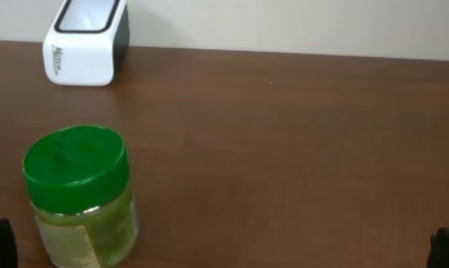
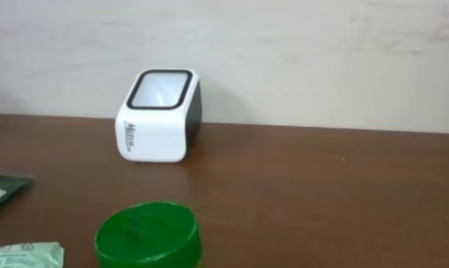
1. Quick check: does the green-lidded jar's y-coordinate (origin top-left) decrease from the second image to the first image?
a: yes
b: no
a
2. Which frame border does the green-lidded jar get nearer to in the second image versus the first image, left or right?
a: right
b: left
a
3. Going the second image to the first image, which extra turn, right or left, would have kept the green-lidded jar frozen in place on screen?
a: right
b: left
b
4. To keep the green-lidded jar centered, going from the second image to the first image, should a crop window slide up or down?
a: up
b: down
a
